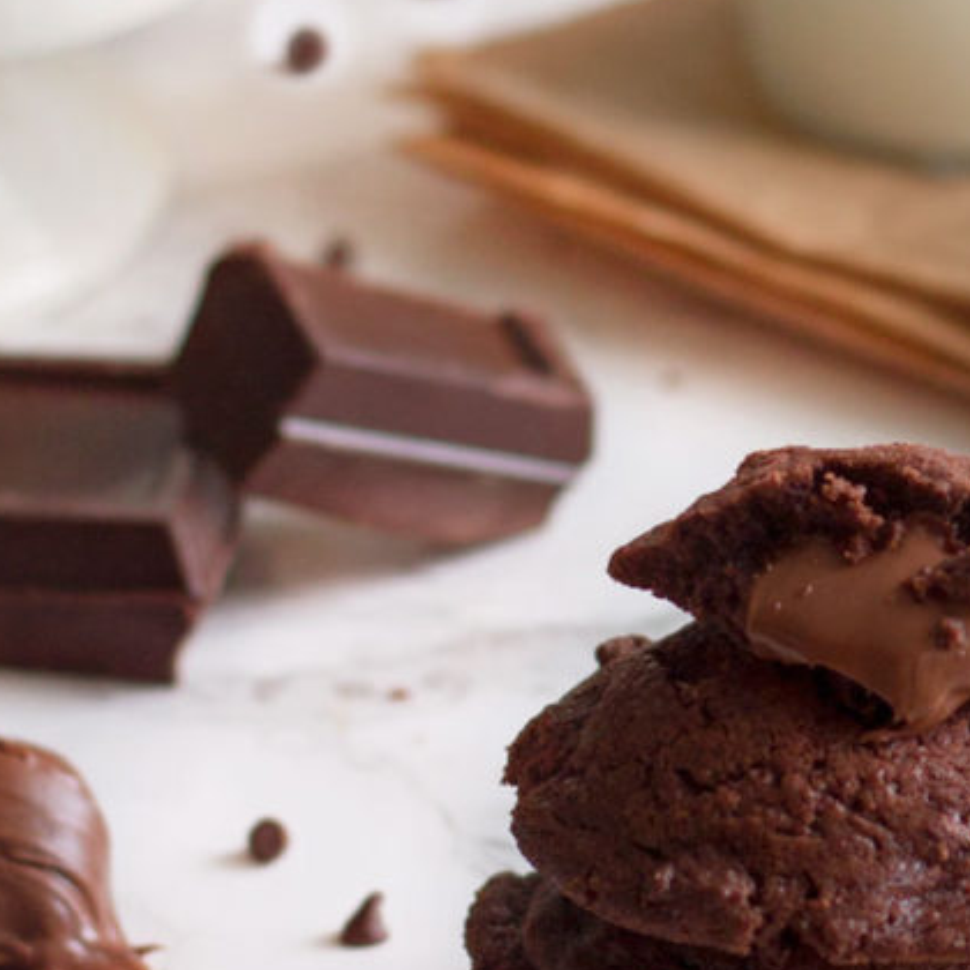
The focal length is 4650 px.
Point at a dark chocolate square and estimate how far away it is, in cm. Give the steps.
Pixel: (379, 400)
Edges: (181, 342), (583, 456)
Apparent size = sqrt((583 - 181)^2 + (456 - 342)^2) = 418 px
Physical size: about 5.1 cm
Depth = focal length * physical size / apparent size = 4650 * 5.1 / 418 = 56.7 cm
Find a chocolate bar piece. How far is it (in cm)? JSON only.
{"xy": [19, 523], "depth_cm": 55.4}
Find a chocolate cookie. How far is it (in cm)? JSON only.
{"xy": [855, 804], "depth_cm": 43.3}
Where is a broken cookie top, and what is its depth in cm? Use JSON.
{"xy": [904, 571], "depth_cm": 43.6}
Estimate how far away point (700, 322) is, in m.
0.644
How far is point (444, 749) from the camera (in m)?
0.542
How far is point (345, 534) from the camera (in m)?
0.591
